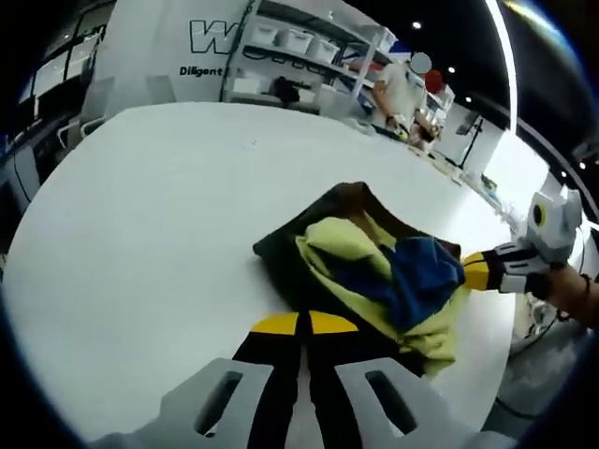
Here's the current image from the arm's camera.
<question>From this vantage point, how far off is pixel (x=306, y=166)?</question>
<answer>13.8 inches from the camera.</answer>
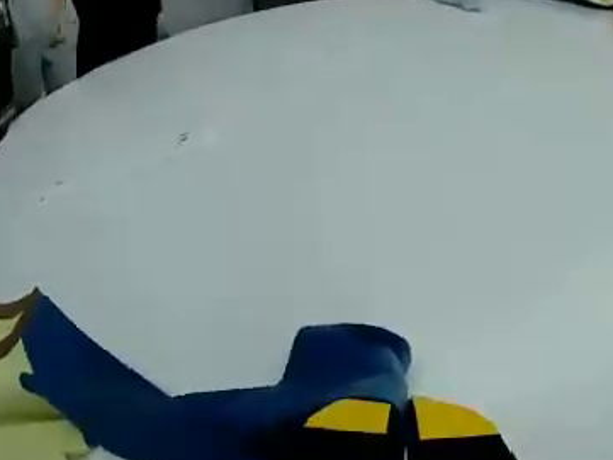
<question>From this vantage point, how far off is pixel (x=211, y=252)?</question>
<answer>10.3 inches from the camera.</answer>
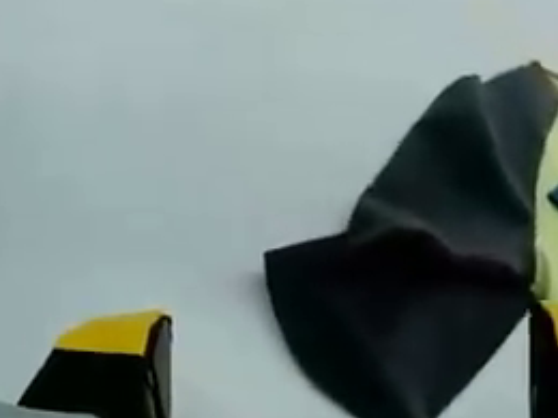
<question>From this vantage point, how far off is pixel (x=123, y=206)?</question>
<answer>8.3 inches from the camera.</answer>
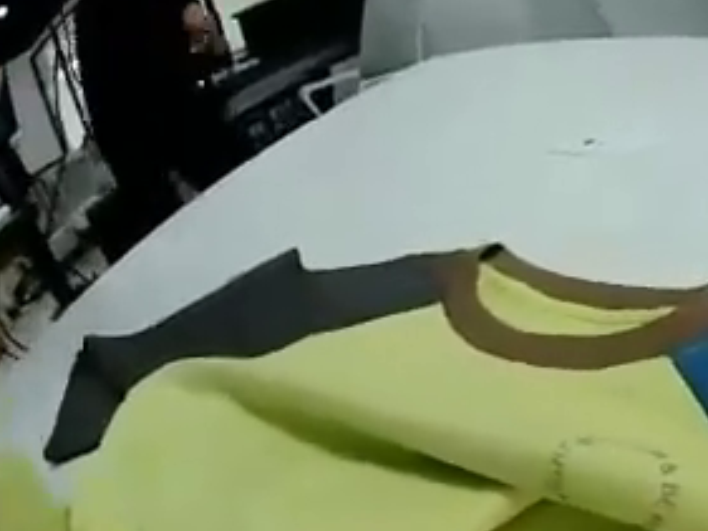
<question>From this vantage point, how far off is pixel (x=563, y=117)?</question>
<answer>18.8 inches from the camera.</answer>
